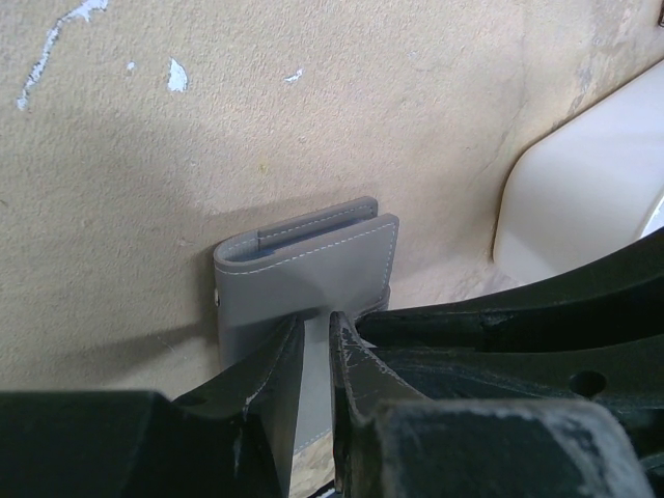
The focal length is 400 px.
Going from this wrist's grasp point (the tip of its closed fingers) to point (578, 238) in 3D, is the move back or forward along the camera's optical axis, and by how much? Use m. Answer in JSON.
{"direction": "forward", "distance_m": 0.073}

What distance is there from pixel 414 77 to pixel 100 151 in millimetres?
117

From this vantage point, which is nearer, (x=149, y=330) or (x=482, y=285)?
(x=149, y=330)

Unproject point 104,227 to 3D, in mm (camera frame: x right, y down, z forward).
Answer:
(-61, -6, 105)

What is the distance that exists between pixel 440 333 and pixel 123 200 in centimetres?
11.6

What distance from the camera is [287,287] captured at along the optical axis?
0.447ft

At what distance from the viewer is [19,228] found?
9.2 cm

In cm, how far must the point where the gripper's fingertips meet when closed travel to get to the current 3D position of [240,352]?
2.9

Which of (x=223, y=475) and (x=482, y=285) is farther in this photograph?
(x=482, y=285)

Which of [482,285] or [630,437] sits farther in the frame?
[482,285]

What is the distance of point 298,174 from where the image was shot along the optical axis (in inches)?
5.55

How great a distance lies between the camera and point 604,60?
0.282 meters

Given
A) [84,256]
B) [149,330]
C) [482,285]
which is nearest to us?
[84,256]

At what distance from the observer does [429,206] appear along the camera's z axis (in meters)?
0.206

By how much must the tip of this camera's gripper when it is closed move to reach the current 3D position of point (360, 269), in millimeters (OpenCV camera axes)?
(17, -18, 8)

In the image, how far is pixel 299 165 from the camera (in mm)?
139

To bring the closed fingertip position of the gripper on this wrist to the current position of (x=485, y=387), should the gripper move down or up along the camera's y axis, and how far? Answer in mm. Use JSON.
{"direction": "down", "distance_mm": 20}

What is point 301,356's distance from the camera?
0.471ft

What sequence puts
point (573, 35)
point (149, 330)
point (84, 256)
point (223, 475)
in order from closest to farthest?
point (223, 475), point (84, 256), point (149, 330), point (573, 35)

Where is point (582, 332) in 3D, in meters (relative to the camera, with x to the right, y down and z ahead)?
(0.083, 0.027, 0.136)

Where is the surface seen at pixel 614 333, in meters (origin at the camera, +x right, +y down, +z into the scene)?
(0.092, 0.027, 0.132)

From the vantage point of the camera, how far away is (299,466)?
23.0cm

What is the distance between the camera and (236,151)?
0.121 metres

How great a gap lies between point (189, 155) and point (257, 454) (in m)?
0.081

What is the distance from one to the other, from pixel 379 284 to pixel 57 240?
11.3 centimetres

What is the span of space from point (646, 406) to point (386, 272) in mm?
94

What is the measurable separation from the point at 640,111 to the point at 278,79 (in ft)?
0.882
